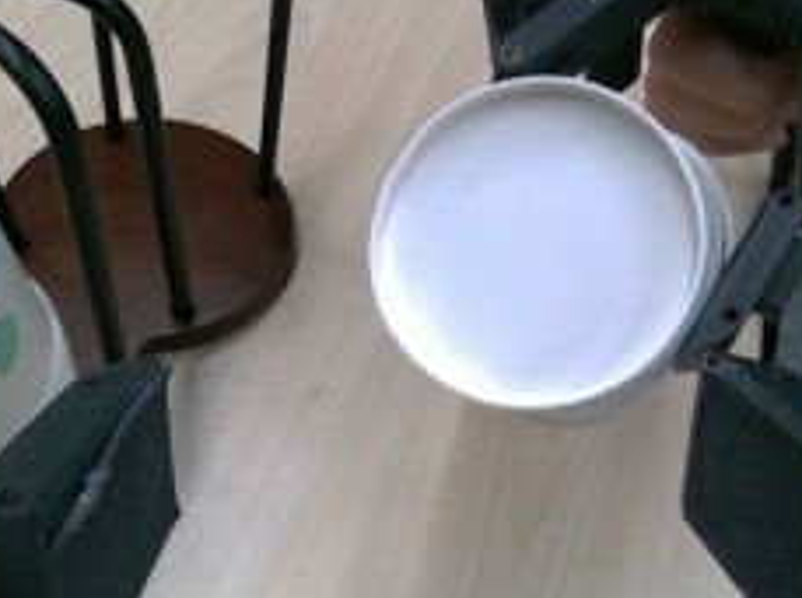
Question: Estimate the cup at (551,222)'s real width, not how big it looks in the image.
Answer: Approximately 5.4 centimeters

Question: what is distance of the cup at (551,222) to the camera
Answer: Approximately 12.4 centimeters

